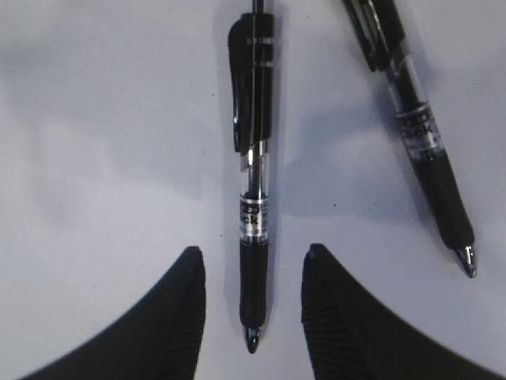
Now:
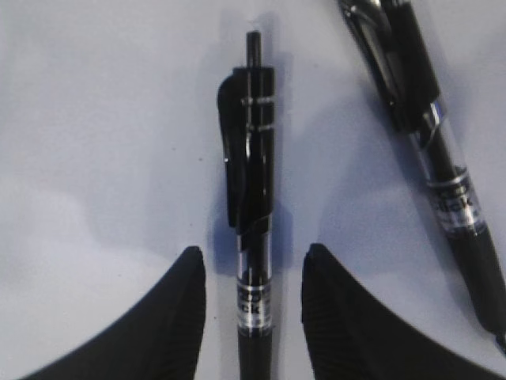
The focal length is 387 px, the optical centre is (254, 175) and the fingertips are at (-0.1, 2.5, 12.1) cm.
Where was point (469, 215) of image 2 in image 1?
[430, 140]
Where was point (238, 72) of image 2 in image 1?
[245, 16]
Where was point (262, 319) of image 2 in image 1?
[259, 229]
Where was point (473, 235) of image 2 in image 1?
[434, 158]
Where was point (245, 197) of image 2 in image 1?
[248, 124]
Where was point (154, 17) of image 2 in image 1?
out of view
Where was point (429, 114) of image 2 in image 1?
[396, 53]
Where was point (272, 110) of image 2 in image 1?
[272, 50]
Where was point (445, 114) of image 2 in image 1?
[409, 54]
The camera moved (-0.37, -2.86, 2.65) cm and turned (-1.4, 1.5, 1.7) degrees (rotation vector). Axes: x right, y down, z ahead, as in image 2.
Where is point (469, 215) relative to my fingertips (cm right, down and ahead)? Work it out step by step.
In image 1: (430, 140)
Lens distortion: small
Without the rotation = (430, 140) rotated by (1.4, -1.5, -1.7) degrees = (417, 126)
Disparity in y = 126 − 215 = -89 px
Pixels from centre = 126 − 175 = -49 px
Depth = (focal length × move down − pixels from centre × move ahead) / disparity = (387 × (-2.86) − (-49) × 2.65) / (-89) = (-1106.82 − (-129.85)) / (-89) = -976.97 / (-89) = 11.0 cm
Right of the camera = (x − centre x) × depth / focal length = (469 − 254) × 11.0 / 387 = 6.1 cm
Down from the camera = (y − centre y) × depth / focal length = (215 − 175) × 11.0 / 387 = 1.1 cm
Offset = (right, down, depth) − fingertips = (6.1, 1.1, 11.0) − (-0.1, 2.5, 12.1) = (6.2, -1.4, -1.1) cm
Would closing now pinch that exact spot? no
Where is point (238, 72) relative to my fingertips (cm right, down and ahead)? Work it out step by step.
In image 1: (245, 16)
Lens distortion: small
Without the rotation = (245, 16) rotated by (1.4, -1.5, -1.7) degrees = (230, 5)
Disparity in y = 5 − 72 = -67 px
Pixels from centre = 5 − 175 = -170 px
Depth = (focal length × move down − pixels from centre × move ahead) / disparity = (387 × (-2.86) − (-170) × 2.65) / (-67) = (-1106.82 − (-450.5)) / (-67) = -656.32 / (-67) = 9.8 cm
Right of the camera = (x − centre x) × depth / focal length = (238 − 254) × 9.8 / 387 = -0.4 cm
Down from the camera = (y − centre y) × depth / focal length = (72 − 175) × 9.8 / 387 = -2.6 cm
Offset = (right, down, depth) − fingertips = (-0.4, -2.6, 9.8) − (-0.1, 2.5, 12.1) = (-0.3, -5.1, -2.3) cm
Would closing now pinch that exact spot? no
